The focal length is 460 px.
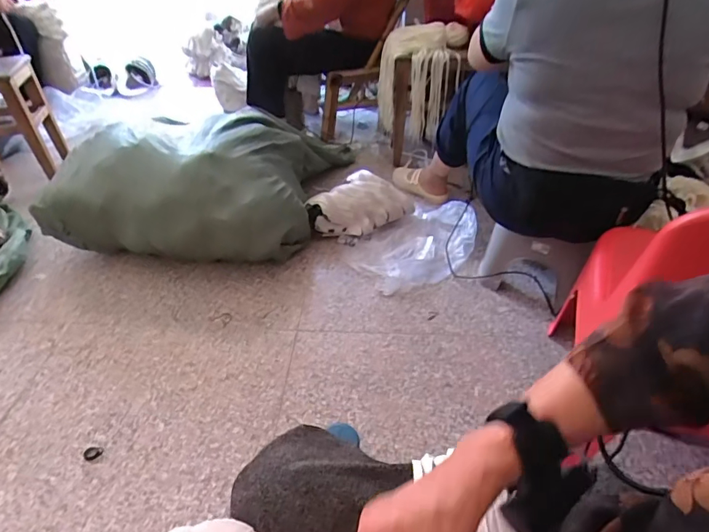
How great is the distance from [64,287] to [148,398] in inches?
20.63

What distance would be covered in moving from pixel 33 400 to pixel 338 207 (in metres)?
0.900

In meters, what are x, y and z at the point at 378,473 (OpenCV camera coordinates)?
(0.022, 0.191, 0.420)

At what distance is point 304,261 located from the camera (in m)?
1.354

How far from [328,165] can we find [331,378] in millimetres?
909

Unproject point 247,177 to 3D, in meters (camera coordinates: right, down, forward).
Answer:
(-0.291, -0.242, 1.243)

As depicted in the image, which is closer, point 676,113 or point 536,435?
point 536,435

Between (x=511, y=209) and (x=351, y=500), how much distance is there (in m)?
0.800

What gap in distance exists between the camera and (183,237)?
1.220 meters

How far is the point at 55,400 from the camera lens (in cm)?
99.7

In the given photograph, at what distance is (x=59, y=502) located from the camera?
83.6cm

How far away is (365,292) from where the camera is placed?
124.4 cm

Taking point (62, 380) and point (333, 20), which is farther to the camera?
point (333, 20)

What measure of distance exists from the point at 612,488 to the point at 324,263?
1007 mm

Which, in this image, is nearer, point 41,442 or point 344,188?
point 41,442

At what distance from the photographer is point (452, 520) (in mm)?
305

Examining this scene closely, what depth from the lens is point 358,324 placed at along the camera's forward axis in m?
1.158

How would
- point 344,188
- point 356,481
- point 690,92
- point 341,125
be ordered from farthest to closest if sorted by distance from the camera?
point 341,125 > point 344,188 > point 690,92 > point 356,481

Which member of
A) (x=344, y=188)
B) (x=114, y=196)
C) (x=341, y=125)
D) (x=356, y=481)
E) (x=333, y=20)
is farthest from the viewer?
(x=341, y=125)

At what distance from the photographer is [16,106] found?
1563mm

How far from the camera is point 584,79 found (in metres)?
0.864

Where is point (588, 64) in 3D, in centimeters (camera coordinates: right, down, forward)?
(44.0, -38.0, 85.9)

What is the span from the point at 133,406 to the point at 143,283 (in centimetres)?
42.5
